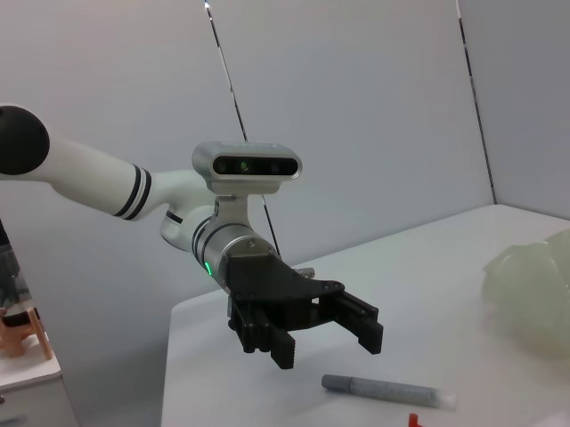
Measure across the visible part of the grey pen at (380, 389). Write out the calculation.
True size ≈ 12.5 cm
Edge pixels: (321, 381), (456, 401)
Size in pixels = √((456 − 321)² + (401 − 381)²) = 136 px
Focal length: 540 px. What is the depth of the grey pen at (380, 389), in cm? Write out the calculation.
Distance = focal length × true size / size in pixels = 540 × 12.5 / 136 = 49.6 cm
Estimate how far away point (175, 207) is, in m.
0.580
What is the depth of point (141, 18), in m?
0.824
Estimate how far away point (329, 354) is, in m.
0.580
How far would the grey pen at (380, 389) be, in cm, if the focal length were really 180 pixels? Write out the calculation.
Distance = focal length × true size / size in pixels = 180 × 12.5 / 136 = 16.5 cm
